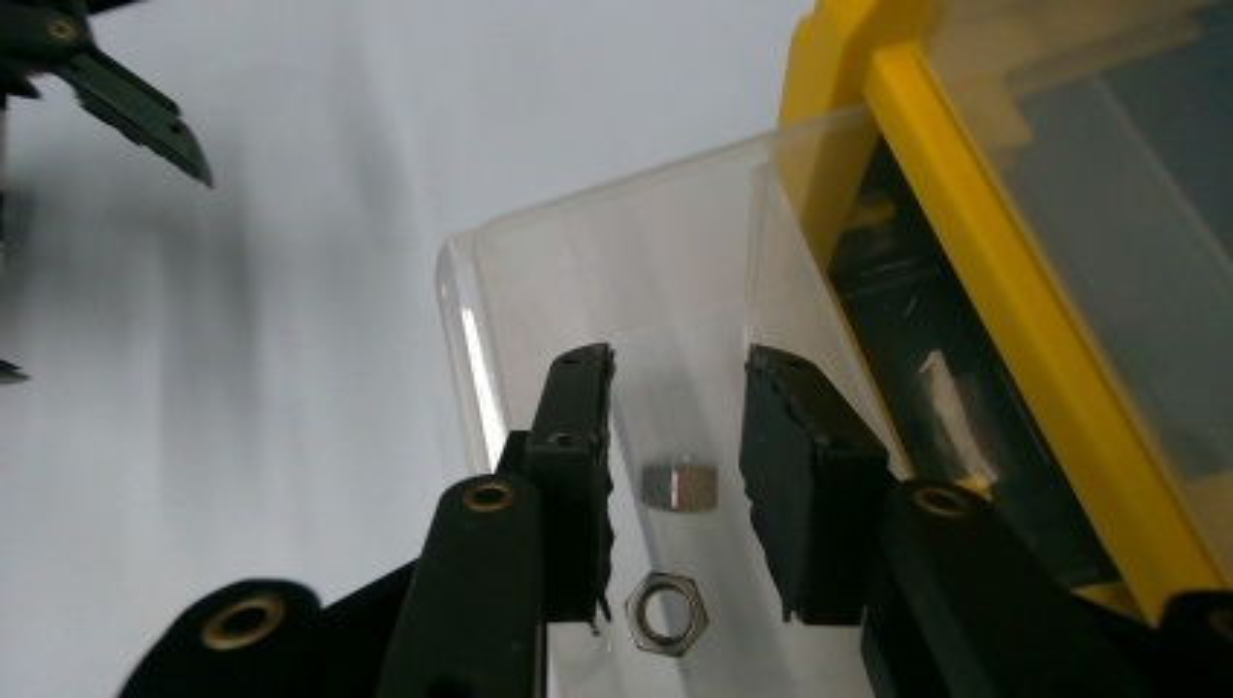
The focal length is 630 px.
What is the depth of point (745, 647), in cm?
19.8
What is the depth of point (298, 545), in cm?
22.7
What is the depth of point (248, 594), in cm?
5.9
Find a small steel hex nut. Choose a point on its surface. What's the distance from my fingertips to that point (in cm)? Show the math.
Where the fingertips would meet: at (665, 385), depth ~ 11.2 cm
Small steel hex nut: at (670, 647), depth ~ 16.6 cm
Forward = object depth - fingertip depth = 16.6 - 11.2 = 5.4 cm
Right of the fingertips ~ 0.6 cm
Down from the fingertips ~ 7.2 cm
Straight-line distance = sqrt(forward**2 + right**2 + down**2) = sqrt(5.4**2 + 0.6**2 + 7.2**2) = 9.0 cm
